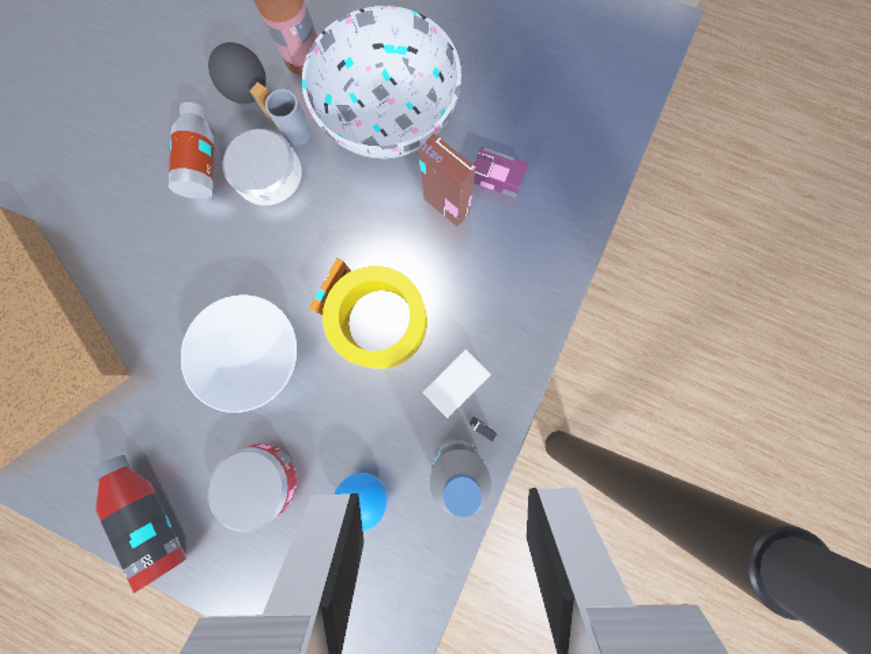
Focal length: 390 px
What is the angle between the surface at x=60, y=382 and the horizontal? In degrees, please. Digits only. 0
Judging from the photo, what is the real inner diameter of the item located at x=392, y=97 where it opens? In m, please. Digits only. 0.17
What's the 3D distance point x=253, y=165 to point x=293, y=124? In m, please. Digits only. 0.07
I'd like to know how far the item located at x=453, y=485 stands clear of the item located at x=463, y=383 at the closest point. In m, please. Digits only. 0.03
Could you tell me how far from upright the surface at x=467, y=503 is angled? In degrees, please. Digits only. 90
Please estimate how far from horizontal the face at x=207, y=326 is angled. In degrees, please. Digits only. 66
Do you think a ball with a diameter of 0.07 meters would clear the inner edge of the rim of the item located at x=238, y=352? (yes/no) yes
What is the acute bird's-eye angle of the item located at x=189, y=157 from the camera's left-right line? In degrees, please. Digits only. 87
